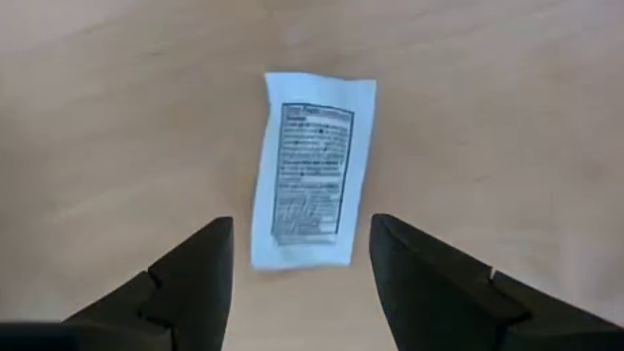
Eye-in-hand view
<question>Give the end-effector-frame move to the white printed packet located at (320,107), all three parts. Reply in plain English.</question>
<answer>0.8 centimeters right, 2.4 centimeters up and 2.9 centimeters forward in the gripper frame.</answer>
